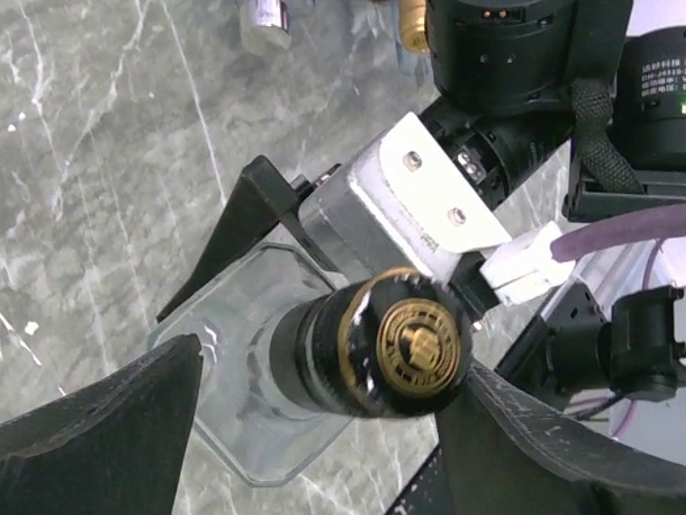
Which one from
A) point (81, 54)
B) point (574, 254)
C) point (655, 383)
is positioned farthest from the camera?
point (655, 383)

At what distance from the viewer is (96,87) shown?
0.38 meters

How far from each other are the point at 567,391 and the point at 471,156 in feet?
1.27

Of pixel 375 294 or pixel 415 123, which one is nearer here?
pixel 375 294

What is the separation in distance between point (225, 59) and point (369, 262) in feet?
1.11

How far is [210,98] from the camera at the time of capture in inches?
16.71

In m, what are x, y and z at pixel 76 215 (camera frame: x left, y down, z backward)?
(0.165, -0.026, -0.349)

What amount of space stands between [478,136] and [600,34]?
0.06 metres

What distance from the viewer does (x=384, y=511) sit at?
0.42m

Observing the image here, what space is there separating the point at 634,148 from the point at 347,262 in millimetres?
140

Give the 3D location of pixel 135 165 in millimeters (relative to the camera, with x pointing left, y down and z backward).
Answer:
(139, -61, -379)

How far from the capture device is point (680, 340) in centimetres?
42.8

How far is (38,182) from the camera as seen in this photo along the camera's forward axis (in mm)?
342

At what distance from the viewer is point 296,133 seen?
1.514 feet

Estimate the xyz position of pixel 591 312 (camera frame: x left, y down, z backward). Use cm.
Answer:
(-26.9, 6.0, -60.9)

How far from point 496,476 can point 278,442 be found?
103mm

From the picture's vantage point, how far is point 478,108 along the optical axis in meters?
0.23

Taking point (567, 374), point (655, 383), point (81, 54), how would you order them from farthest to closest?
point (567, 374) > point (655, 383) > point (81, 54)

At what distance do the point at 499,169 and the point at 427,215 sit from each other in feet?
0.33

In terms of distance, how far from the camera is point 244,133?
17.07 inches

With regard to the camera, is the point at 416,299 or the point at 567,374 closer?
the point at 416,299

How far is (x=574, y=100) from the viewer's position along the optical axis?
0.726ft

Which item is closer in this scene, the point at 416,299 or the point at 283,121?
the point at 416,299
